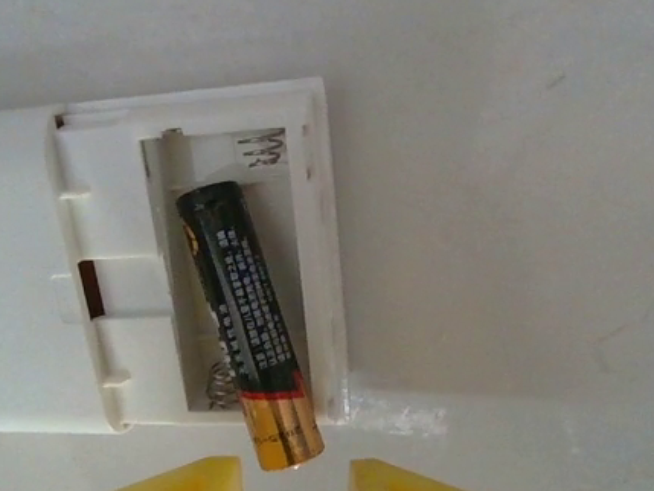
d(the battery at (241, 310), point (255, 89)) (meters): 0.033
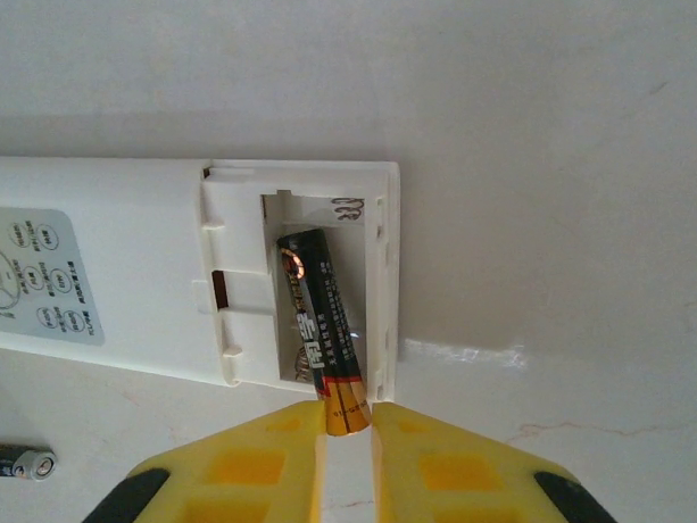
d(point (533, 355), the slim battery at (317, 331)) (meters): 0.049
